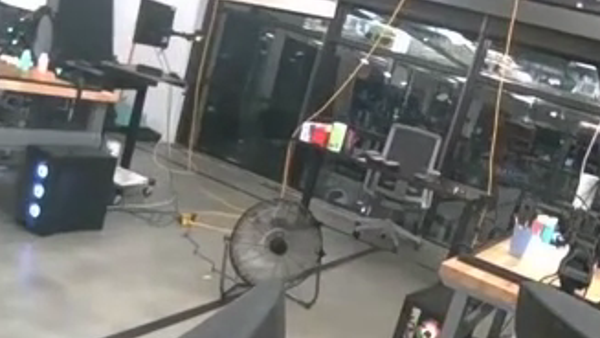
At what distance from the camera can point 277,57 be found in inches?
212.58

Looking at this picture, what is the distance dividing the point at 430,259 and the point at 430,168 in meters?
0.954

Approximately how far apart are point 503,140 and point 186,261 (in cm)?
262.2

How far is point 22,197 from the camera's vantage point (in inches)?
140.92

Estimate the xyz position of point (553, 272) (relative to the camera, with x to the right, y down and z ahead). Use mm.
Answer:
(948, 387, 2123)

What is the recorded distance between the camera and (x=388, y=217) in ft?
17.015

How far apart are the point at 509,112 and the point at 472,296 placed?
118.70 inches

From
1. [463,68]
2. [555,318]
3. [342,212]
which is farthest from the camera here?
[342,212]

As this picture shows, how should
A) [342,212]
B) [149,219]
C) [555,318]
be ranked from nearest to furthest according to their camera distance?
[555,318] → [149,219] → [342,212]

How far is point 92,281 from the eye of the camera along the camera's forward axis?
312.8 centimetres

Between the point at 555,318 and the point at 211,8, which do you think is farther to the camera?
the point at 211,8

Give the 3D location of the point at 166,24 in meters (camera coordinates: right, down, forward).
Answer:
(-0.940, -1.022, 4.402)

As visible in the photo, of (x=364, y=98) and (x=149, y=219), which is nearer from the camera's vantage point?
(x=149, y=219)

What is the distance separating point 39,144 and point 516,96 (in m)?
3.406

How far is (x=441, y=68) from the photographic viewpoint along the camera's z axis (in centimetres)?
485.3

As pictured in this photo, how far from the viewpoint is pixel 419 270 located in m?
4.857

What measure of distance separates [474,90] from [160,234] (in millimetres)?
2661

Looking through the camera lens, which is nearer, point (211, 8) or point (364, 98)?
point (364, 98)

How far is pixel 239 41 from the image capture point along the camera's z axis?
5.554 m

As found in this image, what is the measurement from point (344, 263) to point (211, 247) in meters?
1.037

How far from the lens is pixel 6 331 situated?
250.4cm

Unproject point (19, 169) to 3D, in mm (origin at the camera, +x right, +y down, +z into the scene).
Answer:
(-1673, 11, 3744)

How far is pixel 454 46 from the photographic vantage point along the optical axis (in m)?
4.809
